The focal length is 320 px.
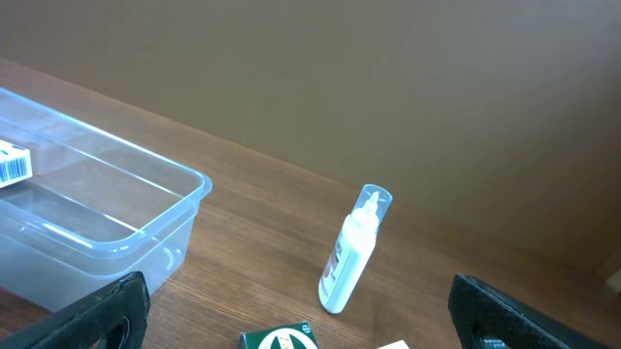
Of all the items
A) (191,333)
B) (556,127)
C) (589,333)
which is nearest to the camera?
(191,333)

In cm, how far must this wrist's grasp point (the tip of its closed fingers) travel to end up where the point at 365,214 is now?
21.3

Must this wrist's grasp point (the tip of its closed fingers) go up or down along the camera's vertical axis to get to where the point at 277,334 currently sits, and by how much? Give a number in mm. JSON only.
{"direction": "down", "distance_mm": 98}

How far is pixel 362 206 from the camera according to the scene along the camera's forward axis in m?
0.307

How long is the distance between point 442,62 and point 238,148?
15.70 inches

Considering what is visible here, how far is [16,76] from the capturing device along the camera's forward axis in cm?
61.0

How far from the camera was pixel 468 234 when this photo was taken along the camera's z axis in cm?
60.6

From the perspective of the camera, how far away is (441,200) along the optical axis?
61.2cm

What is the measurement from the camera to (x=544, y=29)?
46.6 cm

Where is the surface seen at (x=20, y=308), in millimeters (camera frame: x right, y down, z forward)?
(-224, 106, 244)

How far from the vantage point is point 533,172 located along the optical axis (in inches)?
21.90

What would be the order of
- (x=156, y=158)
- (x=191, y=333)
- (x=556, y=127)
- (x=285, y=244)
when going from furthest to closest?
(x=556, y=127) > (x=285, y=244) > (x=156, y=158) > (x=191, y=333)

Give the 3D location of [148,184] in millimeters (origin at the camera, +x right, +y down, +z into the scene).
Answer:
(-165, 12, 326)

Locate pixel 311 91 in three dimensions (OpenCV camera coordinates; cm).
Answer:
(0.8, -14.9, 57.2)

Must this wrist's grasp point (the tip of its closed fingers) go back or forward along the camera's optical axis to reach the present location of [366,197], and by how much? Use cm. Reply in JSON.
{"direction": "forward", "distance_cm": 21.1}

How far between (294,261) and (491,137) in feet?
1.343

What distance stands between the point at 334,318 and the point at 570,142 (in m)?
0.502

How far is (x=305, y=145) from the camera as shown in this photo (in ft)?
2.031

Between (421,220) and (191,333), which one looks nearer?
(191,333)

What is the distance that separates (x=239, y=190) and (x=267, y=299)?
207mm

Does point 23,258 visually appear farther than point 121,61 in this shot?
No

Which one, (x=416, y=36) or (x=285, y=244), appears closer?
(x=285, y=244)

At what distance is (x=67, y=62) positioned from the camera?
644 millimetres

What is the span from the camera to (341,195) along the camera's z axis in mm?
586

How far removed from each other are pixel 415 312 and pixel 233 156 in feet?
1.301

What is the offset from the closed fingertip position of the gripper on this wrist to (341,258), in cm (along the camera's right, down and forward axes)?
(3.3, 4.9, 21.7)

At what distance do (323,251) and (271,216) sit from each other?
92 mm
